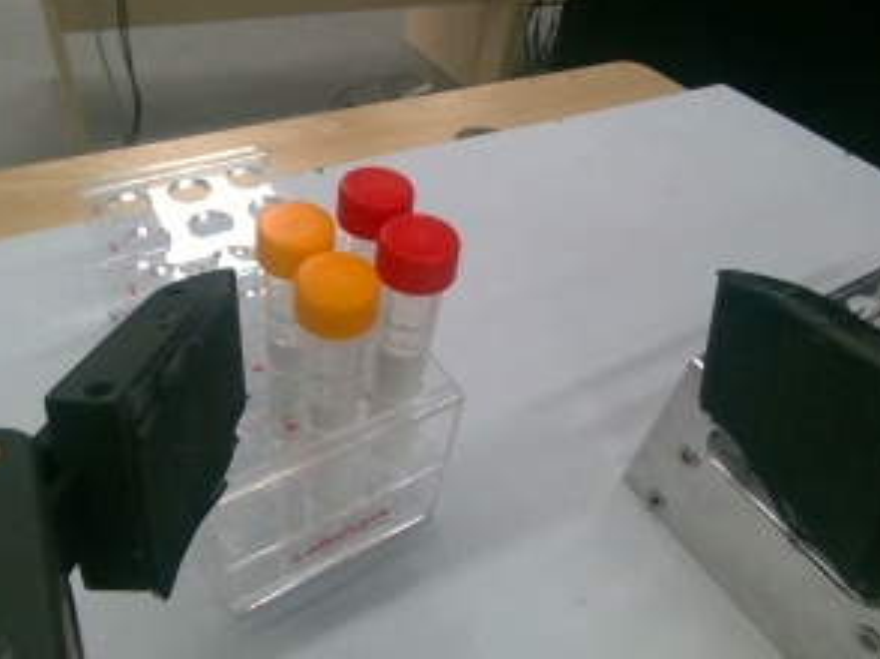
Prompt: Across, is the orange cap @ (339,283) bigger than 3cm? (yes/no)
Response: no

